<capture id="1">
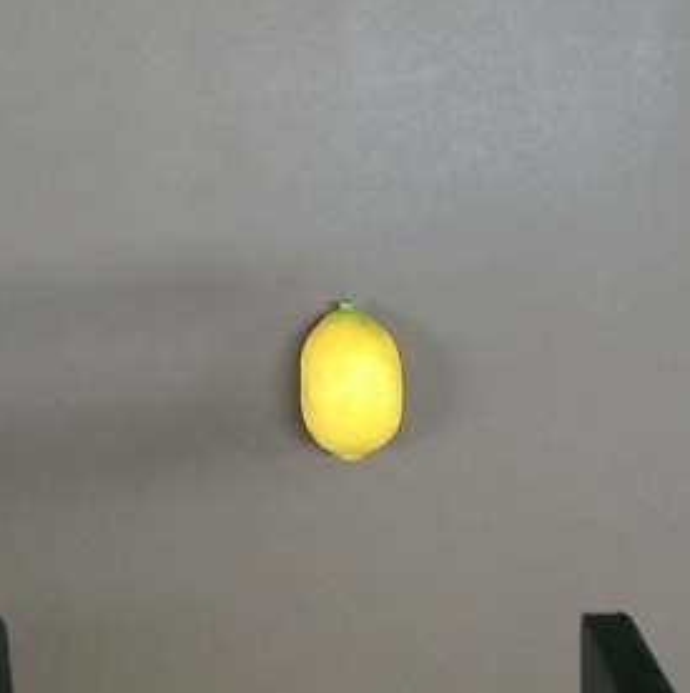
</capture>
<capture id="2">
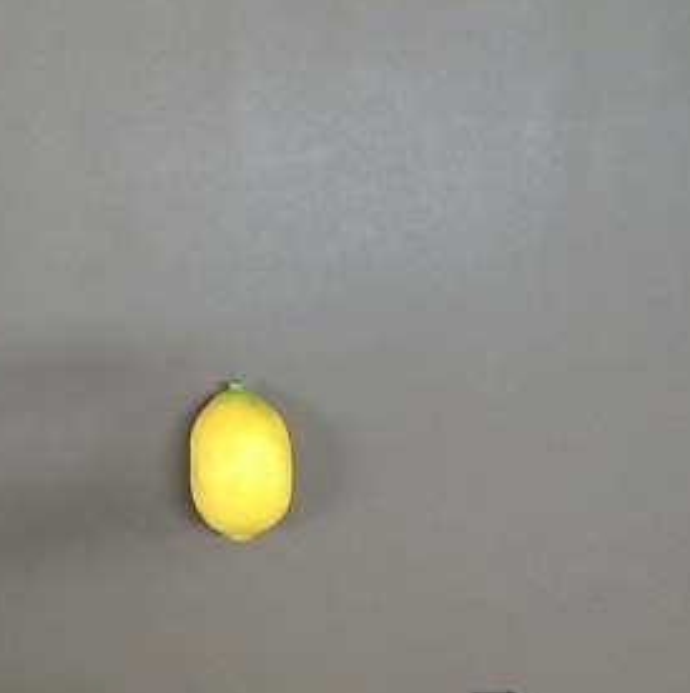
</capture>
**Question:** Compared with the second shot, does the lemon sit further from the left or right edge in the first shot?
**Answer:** left

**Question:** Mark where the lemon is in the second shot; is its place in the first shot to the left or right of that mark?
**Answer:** right

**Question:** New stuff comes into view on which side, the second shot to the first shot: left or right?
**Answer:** left

